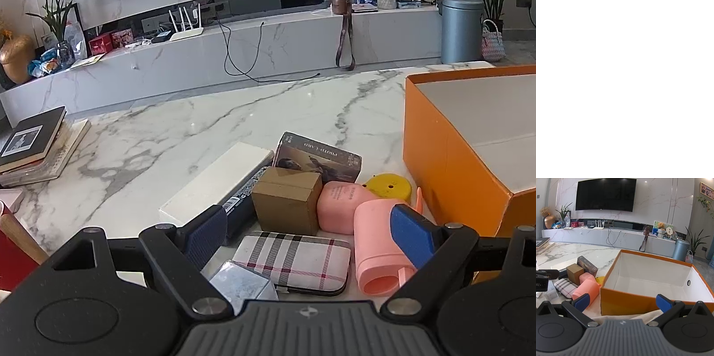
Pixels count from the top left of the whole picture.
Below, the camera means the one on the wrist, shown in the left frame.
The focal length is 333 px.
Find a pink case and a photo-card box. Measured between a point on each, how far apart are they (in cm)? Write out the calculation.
Pink case: pixel (340, 206), depth ≈ 30.5 cm
Photo-card box: pixel (318, 157), depth ≈ 33.1 cm
Gap across the image ≈ 4.8 cm
Depth gap = 33.1 - 30.5 = 2.6 cm
Straight-line distance = sqrt(gap across the image^2 + depth gap^2) = sqrt(4.8^2 + 2.6^2) = 5.5 cm
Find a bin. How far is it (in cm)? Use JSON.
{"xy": [460, 29], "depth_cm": 161.2}
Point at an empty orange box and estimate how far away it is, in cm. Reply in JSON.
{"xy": [453, 172], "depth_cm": 26.4}
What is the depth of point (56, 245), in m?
0.33
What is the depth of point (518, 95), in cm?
38.2
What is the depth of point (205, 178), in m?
0.38
